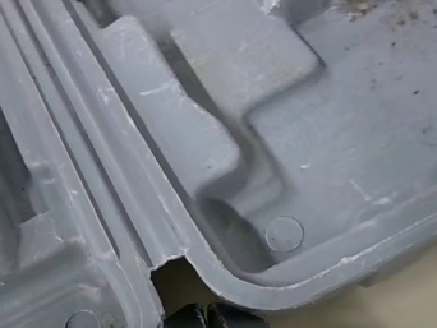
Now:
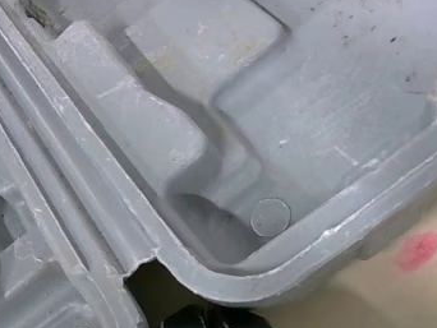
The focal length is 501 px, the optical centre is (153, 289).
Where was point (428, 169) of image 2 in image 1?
moved
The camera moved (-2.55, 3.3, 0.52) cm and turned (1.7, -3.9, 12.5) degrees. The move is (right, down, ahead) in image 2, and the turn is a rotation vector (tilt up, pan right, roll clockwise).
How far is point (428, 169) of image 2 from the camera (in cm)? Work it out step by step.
In image 1: it moved, so can't triangulate
Depth ≈ 7.6 cm
